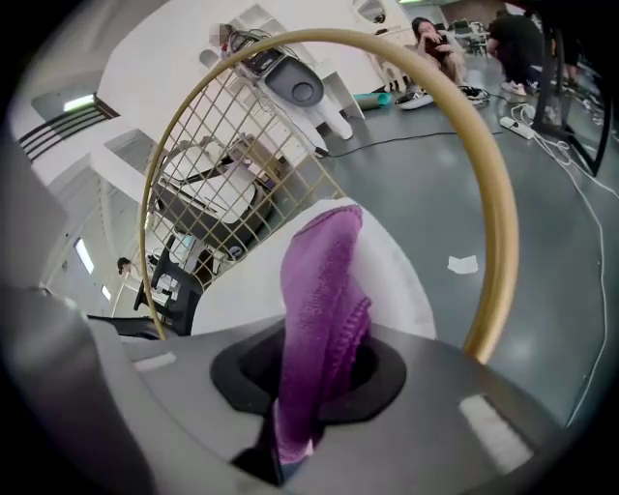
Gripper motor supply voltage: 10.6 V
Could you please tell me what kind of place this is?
An indoor workspace or lab
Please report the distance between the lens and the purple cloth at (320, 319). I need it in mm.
67 mm
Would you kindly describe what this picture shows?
A wide-angle view from a gripper shows a soft purple item held close to the camera, with a gold-coloured ring and wire mesh behind it, and a room with a grey floor, cables, equipment and a few people in the background.
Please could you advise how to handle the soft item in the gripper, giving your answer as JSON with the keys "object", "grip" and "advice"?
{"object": "purple cloth", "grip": "gentle but secure", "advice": "Keep the fabric clear of the wire mesh so it does not snag, and lower it before releasing."}
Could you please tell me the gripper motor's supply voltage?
10.6 V
